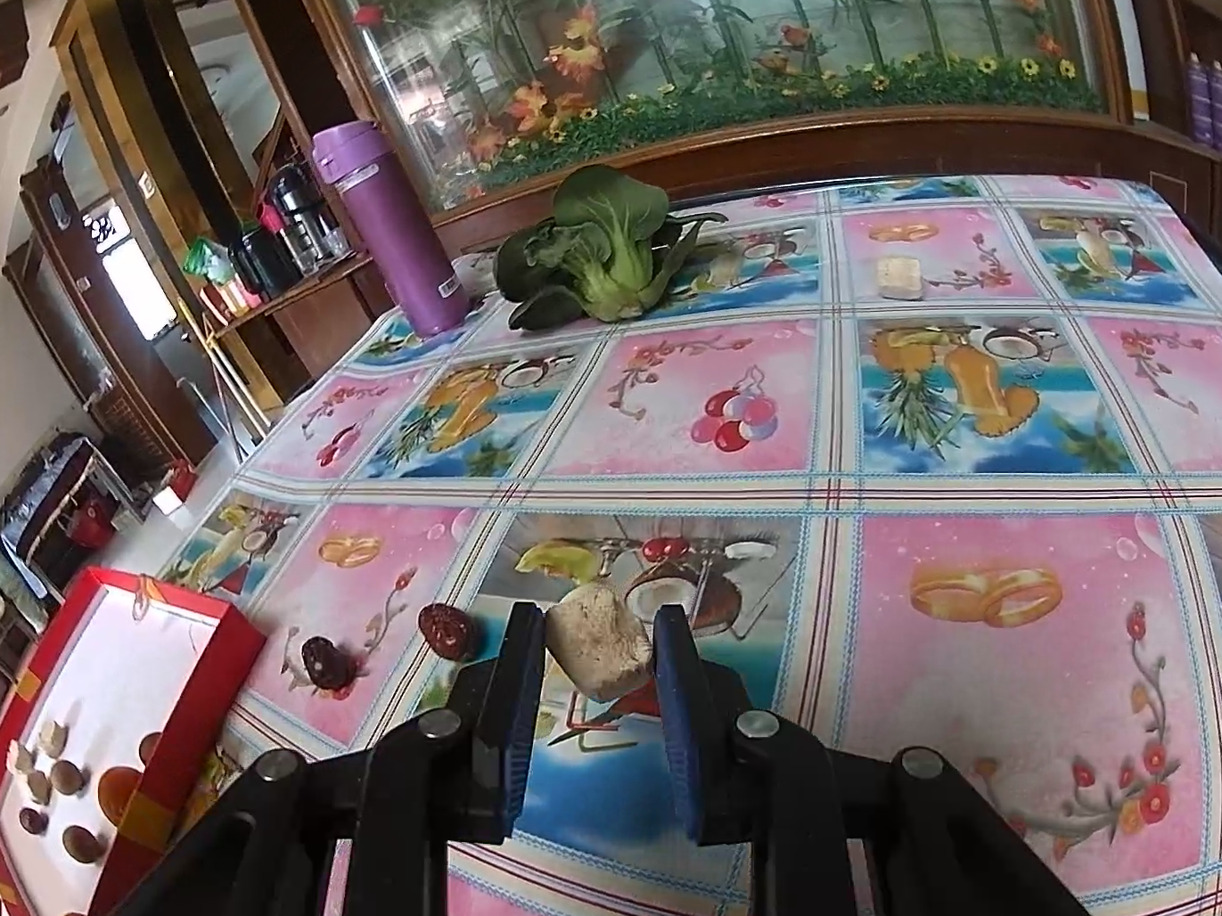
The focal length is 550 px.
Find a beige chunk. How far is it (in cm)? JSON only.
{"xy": [596, 640], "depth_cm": 11.7}
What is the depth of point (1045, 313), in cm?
22.0
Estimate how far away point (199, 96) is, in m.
1.34
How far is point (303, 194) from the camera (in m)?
1.46
